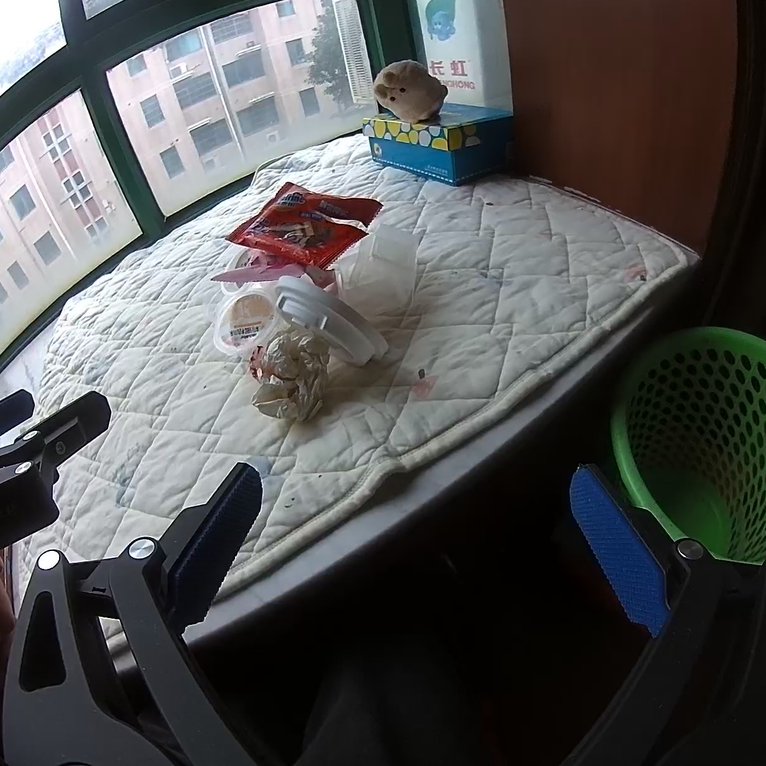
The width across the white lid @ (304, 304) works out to 2.7 cm.
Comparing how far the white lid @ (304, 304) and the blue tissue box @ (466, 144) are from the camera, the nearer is the white lid.
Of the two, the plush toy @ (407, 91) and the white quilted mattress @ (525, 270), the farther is the plush toy.
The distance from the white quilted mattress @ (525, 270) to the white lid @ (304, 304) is 20.9 cm.
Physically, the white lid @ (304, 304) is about 8.7 cm in length.
